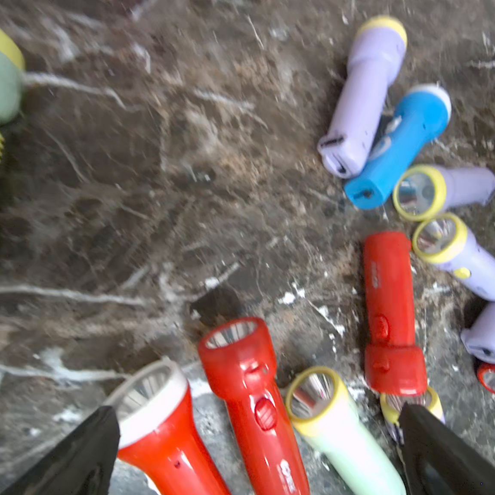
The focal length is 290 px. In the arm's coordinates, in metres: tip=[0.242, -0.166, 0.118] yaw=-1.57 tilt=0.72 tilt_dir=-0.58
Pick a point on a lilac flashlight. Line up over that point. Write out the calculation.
Lilac flashlight: pixel (380, 44)
Where the gripper would land: (187, 356)
Error right in the picture ≈ 0.139 m
Error up in the picture ≈ 0.226 m
Picture right, in the arm's axes = (cos(yaw), sin(yaw)) = (cos(-1.57), sin(-1.57)) = (0.001, -1.000)
Picture up, in the arm's axes = (-sin(yaw), cos(yaw)) = (1.000, 0.001)
Move = error right · picture right + error up · picture up = 0.139 · (0.001, -1.000) + 0.226 · (1.000, 0.001) = (0.226, -0.139) m
New position = tip + move = (0.242, -0.166) + (0.226, -0.139) = (0.468, -0.305) m
Length of the move = √(0.226² + (-0.139)²) = 0.265 m
Already lined up (within 0.02 m)? 0.265 ≥ 0.02, so no
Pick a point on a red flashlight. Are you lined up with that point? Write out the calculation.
Red flashlight: pixel (236, 352)
Where the gripper would land: (187, 356)
Error right in the picture ≈ 0.019 m
Error up in the picture ≈ 0.008 m
Picture right, in the arm's axes = (cos(yaw), sin(yaw)) = (cos(-1.57), sin(-1.57)) = (0.001, -1.000)
Picture up, in the arm's axes = (-sin(yaw), cos(yaw)) = (1.000, 0.001)
Move = error right · picture right + error up · picture up = 0.019 · (0.001, -1.000) + 0.008 · (1.000, 0.001) = (0.008, -0.019) m
New position = tip + move = (0.242, -0.166) + (0.008, -0.019) = (0.250, -0.185) m
Length of the move = √(0.008² + (-0.019)²) = 0.021 m
Lined up (within 0.02 m)? 0.021 ≥ 0.02, so no
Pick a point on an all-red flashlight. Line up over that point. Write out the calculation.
All-red flashlight: pixel (394, 357)
Where the gripper would land: (187, 356)
Error right in the picture ≈ 0.150 m
Error up in the picture ≈ -0.008 m
Picture right, in the arm's axes = (cos(yaw), sin(yaw)) = (cos(-1.57), sin(-1.57)) = (0.001, -1.000)
Picture up, in the arm's axes = (-sin(yaw), cos(yaw)) = (1.000, 0.001)
Move = error right · picture right + error up · picture up = 0.150 · (0.001, -1.000) + (-0.008) · (1.000, 0.001) = (-0.008, -0.150) m
New position = tip + move = (0.242, -0.166) + (-0.008, -0.150) = (0.234, -0.316) m
Length of the move = √((-0.008)² + (-0.150)²) = 0.150 m
Already lined up (within 0.02 m)? 0.150 ≥ 0.02, so no
